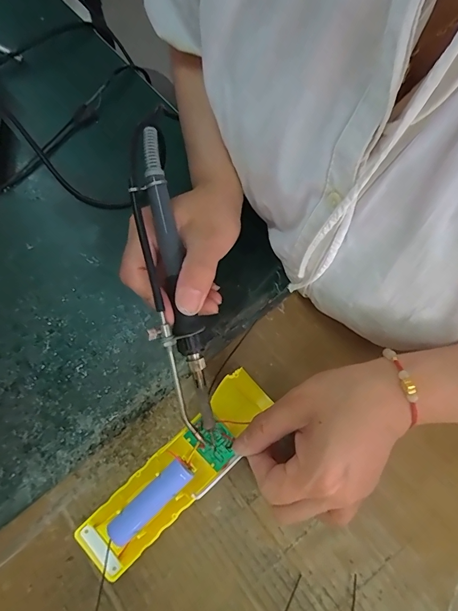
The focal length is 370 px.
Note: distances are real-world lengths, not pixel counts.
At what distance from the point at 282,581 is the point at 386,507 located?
88 millimetres

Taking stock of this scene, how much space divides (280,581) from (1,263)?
0.344m

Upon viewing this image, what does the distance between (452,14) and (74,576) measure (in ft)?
1.250

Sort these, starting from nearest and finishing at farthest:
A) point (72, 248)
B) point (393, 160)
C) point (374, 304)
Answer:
point (393, 160), point (374, 304), point (72, 248)

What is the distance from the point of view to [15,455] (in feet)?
0.932

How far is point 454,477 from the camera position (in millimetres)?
268

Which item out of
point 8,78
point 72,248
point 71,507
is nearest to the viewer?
point 71,507

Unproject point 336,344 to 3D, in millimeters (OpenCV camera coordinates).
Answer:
(85, 31, 289)

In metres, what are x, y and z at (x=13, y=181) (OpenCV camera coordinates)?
(-0.213, -0.122, 0.362)

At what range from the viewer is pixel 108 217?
1.166ft

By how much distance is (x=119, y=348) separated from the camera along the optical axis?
0.314 m

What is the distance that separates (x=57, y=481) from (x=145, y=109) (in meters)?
0.417

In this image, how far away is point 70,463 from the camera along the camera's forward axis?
0.281 m

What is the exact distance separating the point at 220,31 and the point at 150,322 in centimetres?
21.7

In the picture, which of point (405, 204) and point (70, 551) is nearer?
point (405, 204)

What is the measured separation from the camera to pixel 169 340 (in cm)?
22.9

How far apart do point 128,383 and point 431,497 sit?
0.800 feet

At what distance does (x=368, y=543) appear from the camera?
25.5cm

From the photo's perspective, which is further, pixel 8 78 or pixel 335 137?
pixel 8 78

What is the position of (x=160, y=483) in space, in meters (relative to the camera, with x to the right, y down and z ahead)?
(-0.046, 0.120, 0.248)

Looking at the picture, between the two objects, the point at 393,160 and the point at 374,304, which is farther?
the point at 374,304

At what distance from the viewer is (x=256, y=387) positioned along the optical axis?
0.904ft

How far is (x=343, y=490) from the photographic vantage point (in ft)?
0.666
